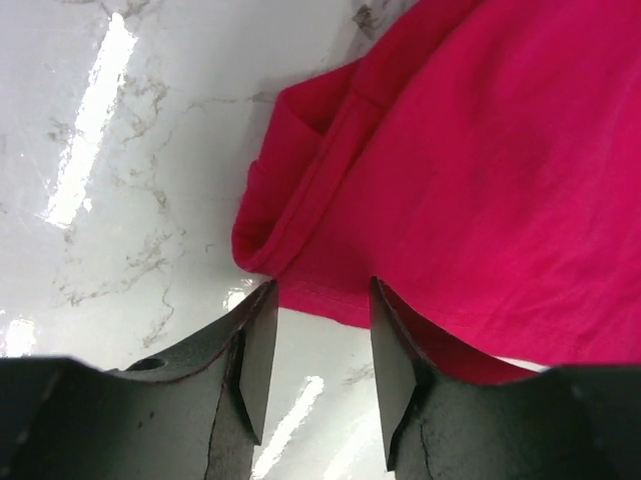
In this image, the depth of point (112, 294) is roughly 14 centimeters.
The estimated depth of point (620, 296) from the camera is 21 centimeters.
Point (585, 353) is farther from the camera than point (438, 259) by 5 centimeters.
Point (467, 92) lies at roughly 14 centimeters from the camera.
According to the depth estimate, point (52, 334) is 14 centimeters from the camera.
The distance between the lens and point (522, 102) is 14 centimeters.
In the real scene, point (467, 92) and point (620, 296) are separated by 15 centimeters, point to point.
